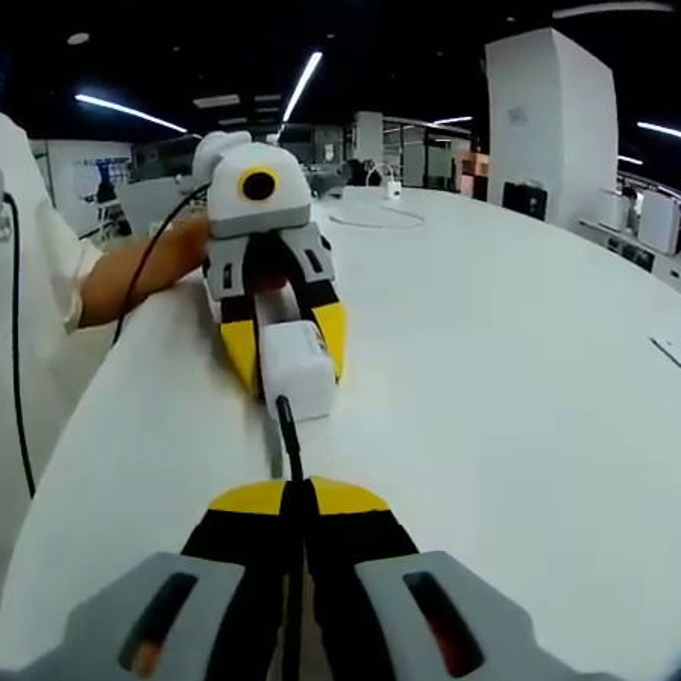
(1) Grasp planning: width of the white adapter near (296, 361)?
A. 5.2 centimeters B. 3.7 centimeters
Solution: B
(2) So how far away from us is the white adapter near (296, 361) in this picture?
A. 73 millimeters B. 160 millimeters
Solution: B
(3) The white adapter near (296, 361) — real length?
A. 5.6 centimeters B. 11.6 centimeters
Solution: A
